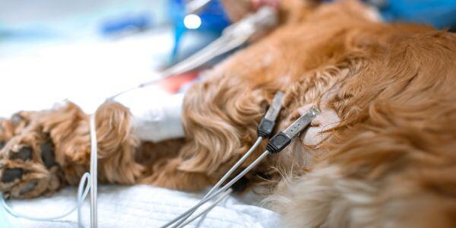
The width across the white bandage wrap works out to 5.7 cm.
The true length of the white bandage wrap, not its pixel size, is 8.0 cm.
